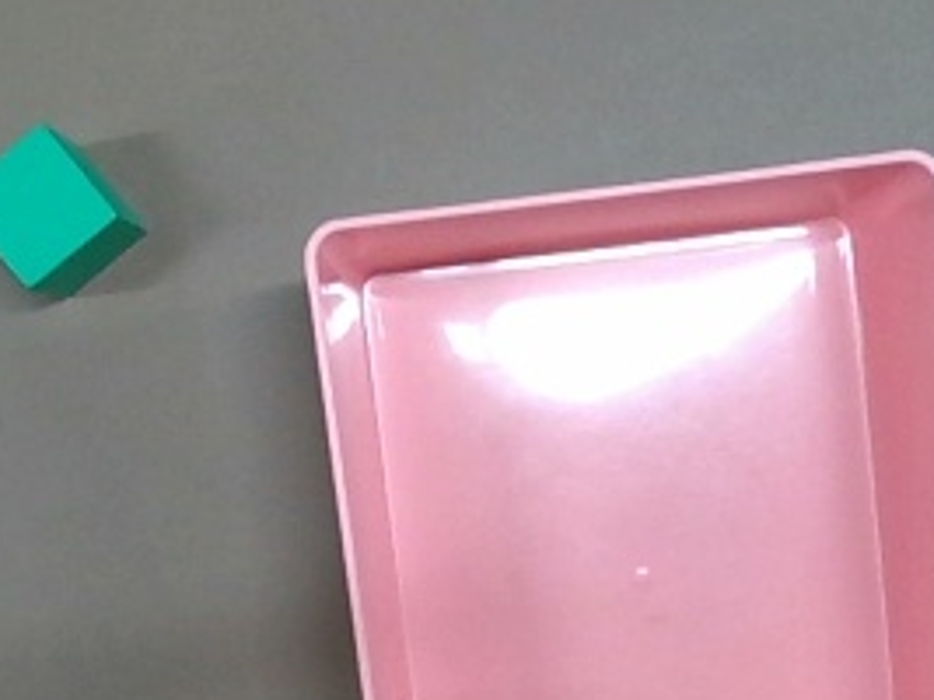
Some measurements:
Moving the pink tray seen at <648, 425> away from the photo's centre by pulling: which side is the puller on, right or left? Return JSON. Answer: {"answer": "right"}
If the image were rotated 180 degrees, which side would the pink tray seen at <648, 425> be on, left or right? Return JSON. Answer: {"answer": "left"}
